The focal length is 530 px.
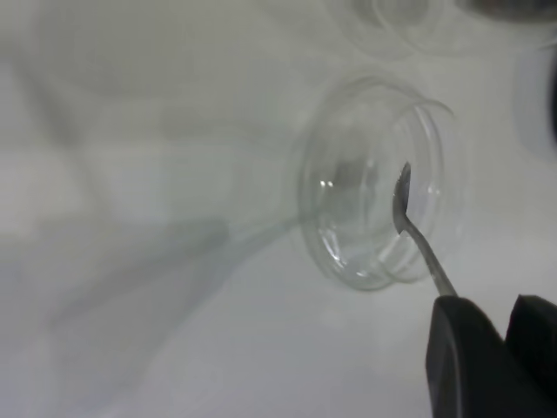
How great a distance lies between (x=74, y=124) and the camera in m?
0.14

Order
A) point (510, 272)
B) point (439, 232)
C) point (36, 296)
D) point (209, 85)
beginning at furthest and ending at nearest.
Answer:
point (510, 272)
point (439, 232)
point (209, 85)
point (36, 296)

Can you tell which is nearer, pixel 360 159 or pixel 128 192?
pixel 128 192

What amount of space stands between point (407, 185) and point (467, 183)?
58mm

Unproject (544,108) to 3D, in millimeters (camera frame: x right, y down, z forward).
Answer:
(168, -69, 348)

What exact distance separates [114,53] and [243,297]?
3.66 inches

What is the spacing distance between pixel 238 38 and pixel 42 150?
72 mm

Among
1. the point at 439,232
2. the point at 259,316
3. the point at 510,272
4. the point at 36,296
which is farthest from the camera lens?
the point at 510,272

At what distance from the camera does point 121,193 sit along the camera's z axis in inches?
6.08

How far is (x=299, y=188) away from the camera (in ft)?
0.67

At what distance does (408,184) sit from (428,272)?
55 mm

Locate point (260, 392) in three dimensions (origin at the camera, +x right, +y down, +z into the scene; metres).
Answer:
(-0.009, 0.069, 0.208)

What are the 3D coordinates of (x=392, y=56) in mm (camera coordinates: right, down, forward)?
(46, -69, 231)

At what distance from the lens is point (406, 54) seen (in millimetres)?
238

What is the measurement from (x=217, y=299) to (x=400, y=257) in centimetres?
11.0

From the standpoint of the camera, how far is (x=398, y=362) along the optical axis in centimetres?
27.4

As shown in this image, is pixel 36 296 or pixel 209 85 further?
pixel 209 85

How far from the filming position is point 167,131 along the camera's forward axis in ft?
0.53

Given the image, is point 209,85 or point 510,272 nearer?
point 209,85

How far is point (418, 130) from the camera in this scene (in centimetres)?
25.3

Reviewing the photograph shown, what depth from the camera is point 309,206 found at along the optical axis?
21.0 cm

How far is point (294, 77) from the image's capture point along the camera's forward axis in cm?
19.3
